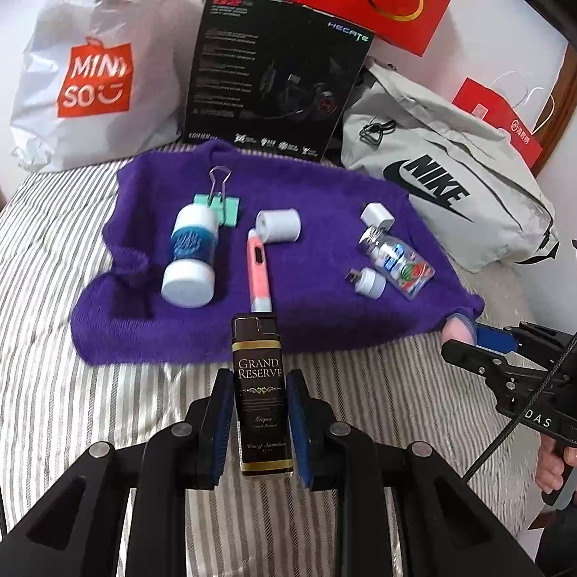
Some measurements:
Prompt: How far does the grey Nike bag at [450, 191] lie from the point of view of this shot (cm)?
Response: 27.4

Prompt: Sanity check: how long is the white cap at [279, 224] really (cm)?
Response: 4.2

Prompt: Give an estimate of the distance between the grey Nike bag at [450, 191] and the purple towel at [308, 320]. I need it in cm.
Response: 29.6

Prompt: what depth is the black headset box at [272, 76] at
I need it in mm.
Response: 246

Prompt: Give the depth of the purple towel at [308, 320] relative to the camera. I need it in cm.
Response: 17.0

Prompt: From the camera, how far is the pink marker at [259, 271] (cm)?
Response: 20.4

